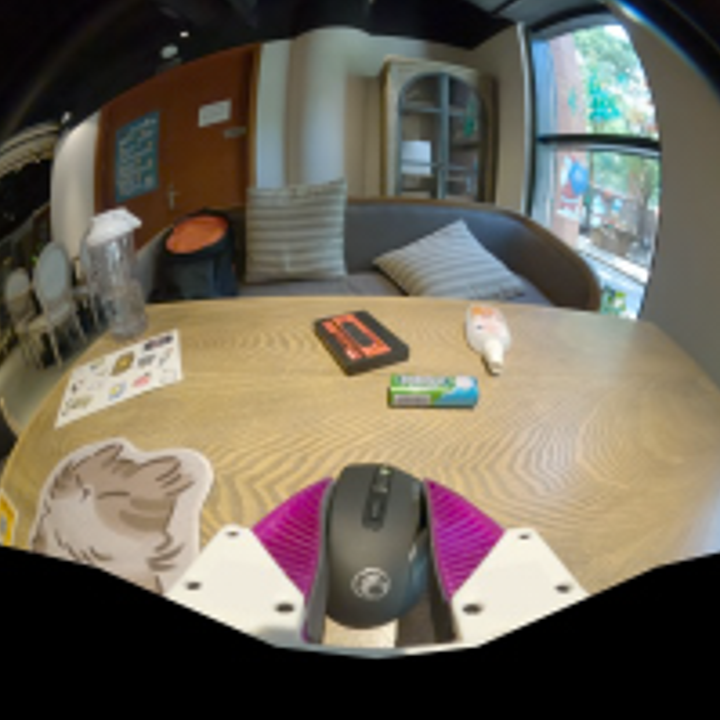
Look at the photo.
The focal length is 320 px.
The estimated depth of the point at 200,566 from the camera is 7.4 centimeters.
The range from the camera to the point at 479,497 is 21.3 centimeters.
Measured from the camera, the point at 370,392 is 32.5 centimeters away.
